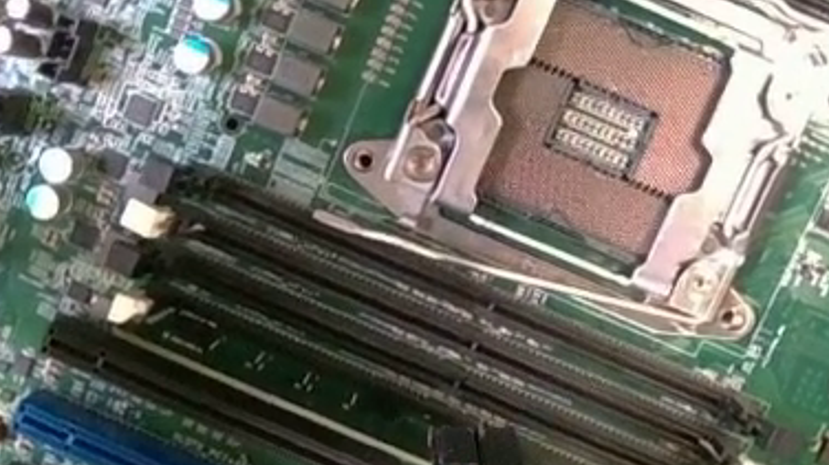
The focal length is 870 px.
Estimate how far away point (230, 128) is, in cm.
20.4
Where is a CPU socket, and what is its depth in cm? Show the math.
Pixel: (611, 111)
Edges: (428, 67), (780, 184)
Apparent span = √((780 − 428)² + (184 − 67)²) = 371 px
True span ≈ 8.3 cm
Distance = focal length × true span ÷ apparent span = 870 × 8.3 ÷ 371 = 19.5 cm
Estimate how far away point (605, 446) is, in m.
0.20
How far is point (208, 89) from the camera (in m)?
0.20
